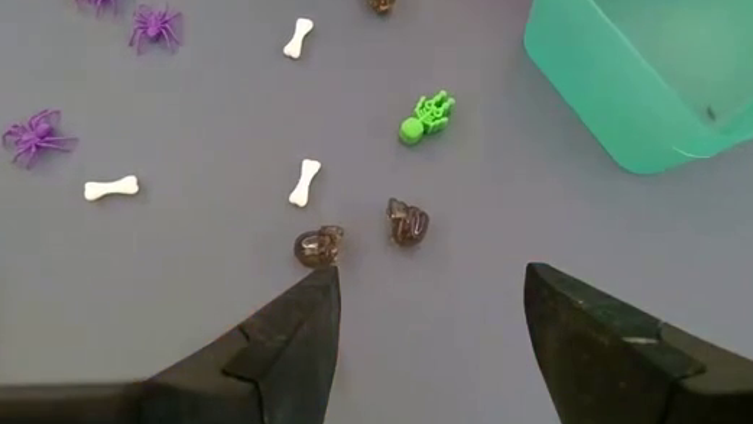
* **wrist-cam end effector alignment to the teal bin near column 677, row 54:** 164 millimeters right, 48 millimeters up
* **fingers to the teal bin near column 677, row 54 forward along the tool axis:** 199 millimeters
